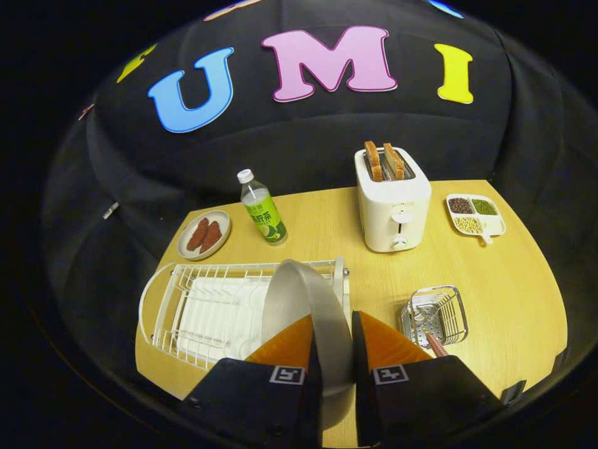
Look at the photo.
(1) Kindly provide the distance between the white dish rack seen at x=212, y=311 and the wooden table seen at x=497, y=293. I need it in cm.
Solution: 57.8 centimeters.
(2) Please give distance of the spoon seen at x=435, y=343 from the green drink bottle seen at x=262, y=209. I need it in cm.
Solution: 37.7 centimeters.
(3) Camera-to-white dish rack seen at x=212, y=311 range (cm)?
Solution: 36.6 centimeters.
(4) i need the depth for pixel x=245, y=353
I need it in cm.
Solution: 28.5 centimeters.
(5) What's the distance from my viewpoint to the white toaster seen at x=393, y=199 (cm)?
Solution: 28.5 centimeters.
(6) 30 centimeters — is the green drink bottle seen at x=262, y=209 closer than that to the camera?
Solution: No.
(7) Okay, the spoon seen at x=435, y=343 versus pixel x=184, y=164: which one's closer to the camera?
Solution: The spoon seen at x=435, y=343.
